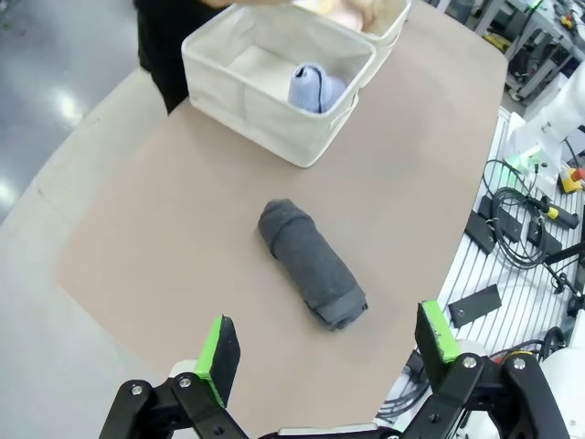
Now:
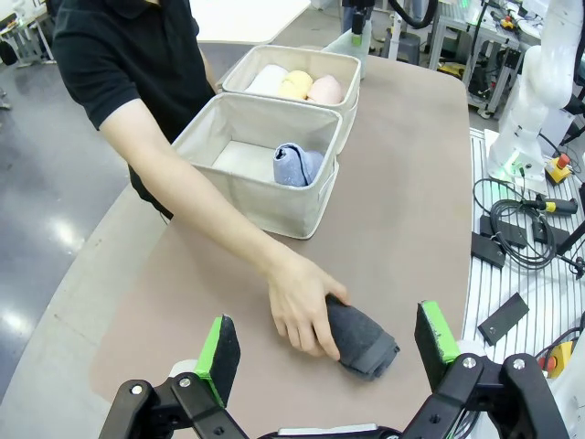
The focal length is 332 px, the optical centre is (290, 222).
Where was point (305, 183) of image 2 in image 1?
[319, 110]
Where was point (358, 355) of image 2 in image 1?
[326, 302]
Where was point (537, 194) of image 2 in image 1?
[544, 195]
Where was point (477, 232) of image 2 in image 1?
[475, 211]
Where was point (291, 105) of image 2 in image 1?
[326, 25]
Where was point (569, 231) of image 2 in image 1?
[562, 245]
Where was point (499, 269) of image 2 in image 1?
[485, 254]
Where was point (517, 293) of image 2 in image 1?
[495, 284]
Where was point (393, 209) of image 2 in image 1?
[401, 162]
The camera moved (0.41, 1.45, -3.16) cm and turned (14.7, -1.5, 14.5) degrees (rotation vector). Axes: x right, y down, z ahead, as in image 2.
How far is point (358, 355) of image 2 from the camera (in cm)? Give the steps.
Match in image 1: (326, 302)
Lens distortion: too large to triangulate
Depth ≈ 42.9 cm
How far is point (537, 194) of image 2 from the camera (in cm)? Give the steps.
Match in image 1: (544, 195)
Lens distortion: too large to triangulate
Depth ≈ 80.3 cm
